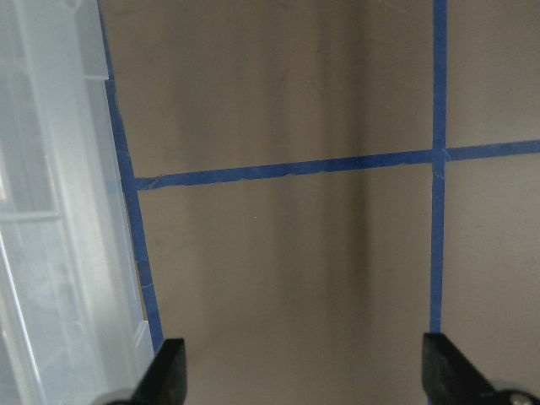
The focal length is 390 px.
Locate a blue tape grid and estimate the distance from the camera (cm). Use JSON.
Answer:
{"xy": [287, 169], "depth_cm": 30.2}

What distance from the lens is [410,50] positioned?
28.2 cm

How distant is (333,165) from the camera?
0.302m

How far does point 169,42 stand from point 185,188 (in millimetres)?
106

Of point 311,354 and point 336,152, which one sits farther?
point 311,354

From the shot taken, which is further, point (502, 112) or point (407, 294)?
point (407, 294)

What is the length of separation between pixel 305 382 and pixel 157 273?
0.164 m

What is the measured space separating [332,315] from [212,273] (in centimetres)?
10.8

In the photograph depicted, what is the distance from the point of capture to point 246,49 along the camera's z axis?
0.917ft

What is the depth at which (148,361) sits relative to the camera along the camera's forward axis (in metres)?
0.332

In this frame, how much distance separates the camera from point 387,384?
35.4cm

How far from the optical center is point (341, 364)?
1.139ft

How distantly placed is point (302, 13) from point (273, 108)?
0.221 feet

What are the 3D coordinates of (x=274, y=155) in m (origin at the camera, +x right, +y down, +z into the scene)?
(0.002, -0.036, 0.299)

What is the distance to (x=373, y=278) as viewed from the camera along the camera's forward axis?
1.070 feet

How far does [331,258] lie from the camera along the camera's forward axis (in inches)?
12.64

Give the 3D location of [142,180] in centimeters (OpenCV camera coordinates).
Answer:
(-9.9, -1.7, 30.1)
